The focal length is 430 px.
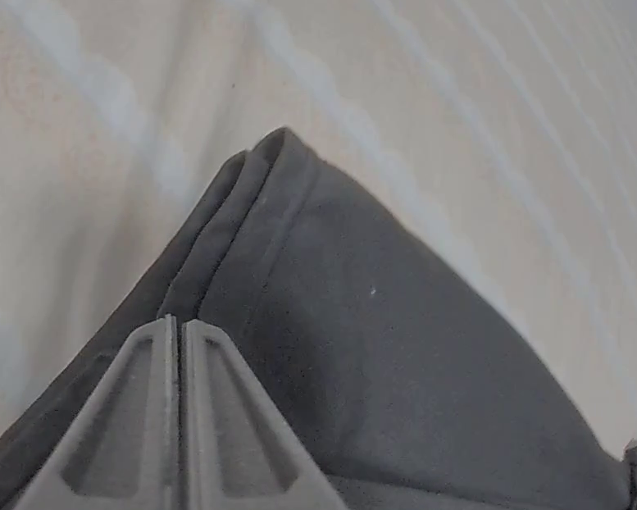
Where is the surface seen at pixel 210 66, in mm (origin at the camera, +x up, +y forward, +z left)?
(66, 138, 37)

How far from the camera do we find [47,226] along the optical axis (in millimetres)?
105

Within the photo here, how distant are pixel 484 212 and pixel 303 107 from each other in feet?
0.41

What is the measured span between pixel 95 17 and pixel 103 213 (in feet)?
0.22

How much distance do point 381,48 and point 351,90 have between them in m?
0.04

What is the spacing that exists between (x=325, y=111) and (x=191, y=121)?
6.1 centimetres

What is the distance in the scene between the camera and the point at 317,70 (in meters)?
0.17

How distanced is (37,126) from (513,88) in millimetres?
290

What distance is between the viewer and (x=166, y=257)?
12.5cm

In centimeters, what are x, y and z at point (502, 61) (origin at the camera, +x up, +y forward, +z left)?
(12.2, 27.6, -13.4)

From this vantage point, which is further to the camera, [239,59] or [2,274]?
[239,59]

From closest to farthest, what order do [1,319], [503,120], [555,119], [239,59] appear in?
1. [1,319]
2. [239,59]
3. [503,120]
4. [555,119]

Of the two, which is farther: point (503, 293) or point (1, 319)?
point (503, 293)

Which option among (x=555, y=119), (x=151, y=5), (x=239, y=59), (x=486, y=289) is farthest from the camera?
(x=555, y=119)

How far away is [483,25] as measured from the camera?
0.27m

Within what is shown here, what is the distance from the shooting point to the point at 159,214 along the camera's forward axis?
125 millimetres

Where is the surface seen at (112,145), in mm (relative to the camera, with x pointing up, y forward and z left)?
(31, 116, 62)

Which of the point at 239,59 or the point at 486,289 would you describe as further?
the point at 486,289

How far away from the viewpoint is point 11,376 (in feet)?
0.33

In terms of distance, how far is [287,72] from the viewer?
0.524ft

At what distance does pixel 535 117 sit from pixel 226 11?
0.792 feet

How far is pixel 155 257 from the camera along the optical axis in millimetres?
124

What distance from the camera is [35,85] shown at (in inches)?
3.96
